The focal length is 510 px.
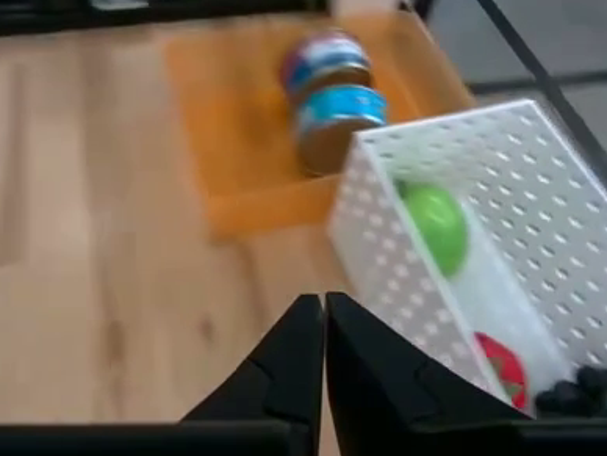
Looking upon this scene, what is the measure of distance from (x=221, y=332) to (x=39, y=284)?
145 mm

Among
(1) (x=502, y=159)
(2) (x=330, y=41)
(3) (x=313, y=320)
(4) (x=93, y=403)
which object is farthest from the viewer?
(2) (x=330, y=41)

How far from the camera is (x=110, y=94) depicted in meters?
0.49

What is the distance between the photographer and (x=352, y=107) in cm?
40.4

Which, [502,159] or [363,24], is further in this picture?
[363,24]

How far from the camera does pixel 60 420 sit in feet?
1.09

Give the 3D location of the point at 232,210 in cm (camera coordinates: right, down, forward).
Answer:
(-5.4, -1.3, 38.5)

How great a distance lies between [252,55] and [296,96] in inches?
3.16

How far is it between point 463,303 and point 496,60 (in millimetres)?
1838

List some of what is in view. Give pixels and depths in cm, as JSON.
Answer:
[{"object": "green fruit", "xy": [437, 226], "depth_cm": 35.8}]

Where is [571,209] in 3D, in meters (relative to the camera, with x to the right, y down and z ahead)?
(0.186, -0.013, 0.360)

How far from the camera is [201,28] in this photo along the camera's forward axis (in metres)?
0.56

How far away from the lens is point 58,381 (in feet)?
1.13

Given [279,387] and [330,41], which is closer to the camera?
[279,387]

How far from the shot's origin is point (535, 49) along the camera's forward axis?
6.751ft

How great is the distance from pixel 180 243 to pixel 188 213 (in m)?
0.03

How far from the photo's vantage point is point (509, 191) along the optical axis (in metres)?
0.42

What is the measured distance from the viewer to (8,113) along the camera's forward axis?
0.47 m
